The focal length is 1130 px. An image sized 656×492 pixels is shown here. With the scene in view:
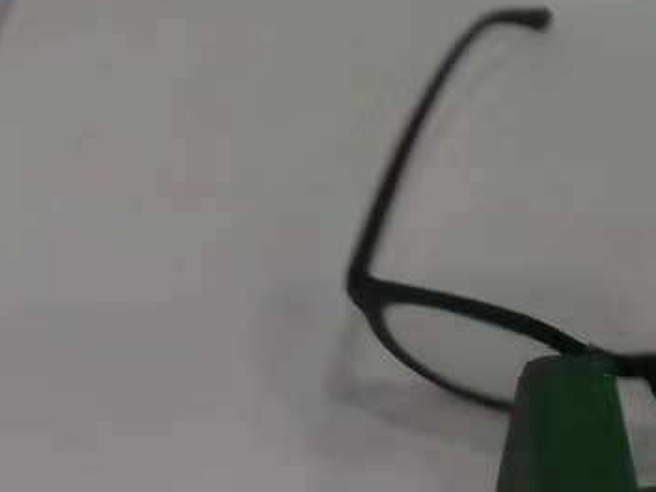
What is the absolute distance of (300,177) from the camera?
1.229ft

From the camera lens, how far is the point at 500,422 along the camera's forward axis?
30.9 centimetres

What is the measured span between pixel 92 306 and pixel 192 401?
5.4cm

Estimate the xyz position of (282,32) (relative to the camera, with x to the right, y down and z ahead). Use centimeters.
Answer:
(-1.7, -7.9, 41.4)

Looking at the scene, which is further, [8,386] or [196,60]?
[196,60]

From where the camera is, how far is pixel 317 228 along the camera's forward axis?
0.362m

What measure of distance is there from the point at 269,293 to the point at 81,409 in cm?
6.6

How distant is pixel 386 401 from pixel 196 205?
0.102 meters

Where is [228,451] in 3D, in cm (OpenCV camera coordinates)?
(-2.8, 5.8, 32.8)

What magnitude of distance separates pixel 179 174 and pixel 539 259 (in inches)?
5.13

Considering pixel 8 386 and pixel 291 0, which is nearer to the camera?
pixel 8 386

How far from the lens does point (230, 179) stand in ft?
1.256

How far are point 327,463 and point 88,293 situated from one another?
0.106 m

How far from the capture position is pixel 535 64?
1.220 feet

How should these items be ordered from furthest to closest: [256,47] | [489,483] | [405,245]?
1. [256,47]
2. [405,245]
3. [489,483]

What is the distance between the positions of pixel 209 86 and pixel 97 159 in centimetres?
4.8

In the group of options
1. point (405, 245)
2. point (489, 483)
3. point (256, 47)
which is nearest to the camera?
point (489, 483)

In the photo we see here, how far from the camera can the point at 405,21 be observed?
15.72 inches

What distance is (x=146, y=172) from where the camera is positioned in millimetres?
396

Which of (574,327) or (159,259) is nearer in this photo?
(574,327)

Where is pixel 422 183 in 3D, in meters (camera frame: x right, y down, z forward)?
(0.030, -0.020, 0.359)

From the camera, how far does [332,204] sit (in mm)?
365

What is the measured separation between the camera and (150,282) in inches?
14.54
